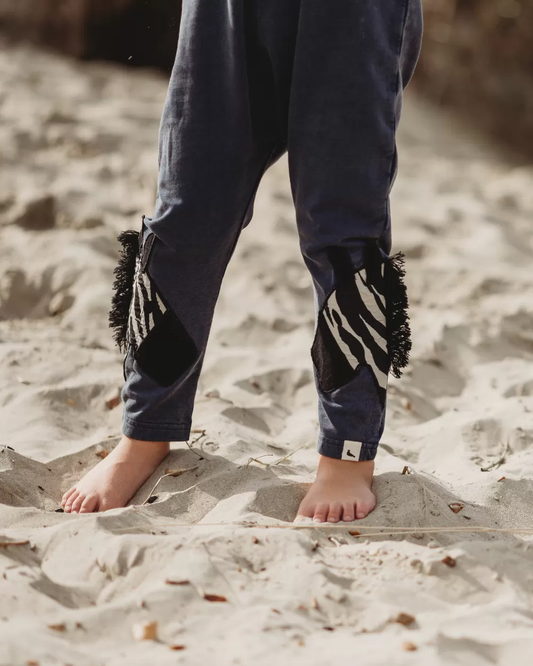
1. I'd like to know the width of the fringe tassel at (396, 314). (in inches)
0.8 in
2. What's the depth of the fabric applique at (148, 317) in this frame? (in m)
1.127 m
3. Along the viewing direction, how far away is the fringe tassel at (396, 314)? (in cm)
110.3 cm
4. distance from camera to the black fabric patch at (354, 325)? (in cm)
108.6 cm
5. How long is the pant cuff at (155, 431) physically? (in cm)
7.2 cm
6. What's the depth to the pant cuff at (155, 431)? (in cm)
114.4 cm
